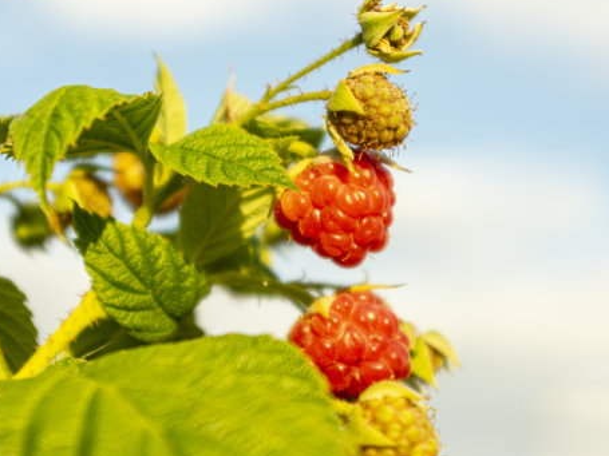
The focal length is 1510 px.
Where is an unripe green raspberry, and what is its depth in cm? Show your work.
Position in the image: (375, 112)
Edges: (343, 82), (403, 141)
Size in the image = √((403 − 343)² + (141 − 82)²) = 84 px
True size ≈ 1.3 cm
Distance = focal length × true size / size in the image = 1510 × 1.3 / 84 = 23.4 cm
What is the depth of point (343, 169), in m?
0.243
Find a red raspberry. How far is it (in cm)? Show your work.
Position in the image: (354, 341)
Edges: (300, 317), (410, 369)
Size in the image = √((410 − 300)² + (369 − 317)²) = 122 px
True size ≈ 1.9 cm
Distance = focal length × true size / size in the image = 1510 × 1.9 / 122 = 23.5 cm
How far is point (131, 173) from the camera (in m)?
0.282
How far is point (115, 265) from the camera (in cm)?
22.9
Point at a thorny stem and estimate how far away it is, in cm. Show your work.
Position in the image: (299, 76)
Edges: (237, 121), (362, 34)
Size in the image = √((362 − 237)² + (121 − 34)²) = 152 px
True size ≈ 2.4 cm
Distance = focal length × true size / size in the image = 1510 × 2.4 / 152 = 23.8 cm
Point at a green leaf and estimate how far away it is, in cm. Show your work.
Position in the image: (224, 158)
Edges: (150, 146), (285, 171)
Size in the image = √((285 − 150)² + (171 − 146)²) = 137 px
True size ≈ 2.0 cm
Distance = focal length × true size / size in the image = 1510 × 2.0 / 137 = 22.0 cm
